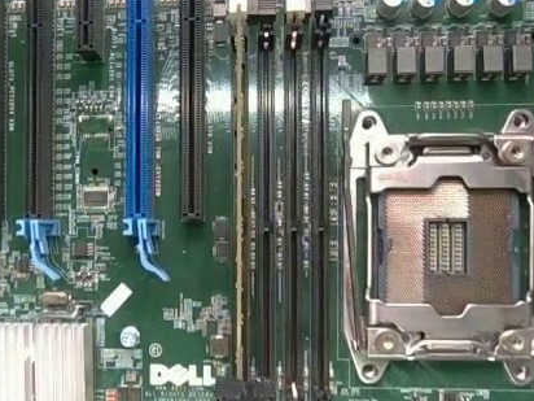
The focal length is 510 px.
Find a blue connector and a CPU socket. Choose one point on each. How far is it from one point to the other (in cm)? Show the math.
Blue connector: pixel (140, 226), depth: about 18.7 cm
CPU socket: pixel (449, 213), depth: about 19.0 cm
Offset across the image: about 11.5 cm
Depth offset = 19.0 - 18.7 = 0.3 cm
Distance = sqrt(offset across the image^2 + depth offset^2) = sqrt(11.5^2 + 0.3^2) = 11.5 cm
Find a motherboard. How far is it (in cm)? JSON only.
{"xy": [270, 152], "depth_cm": 19.6}
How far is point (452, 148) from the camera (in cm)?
18.9
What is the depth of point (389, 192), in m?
0.191
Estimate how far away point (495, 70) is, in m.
0.184
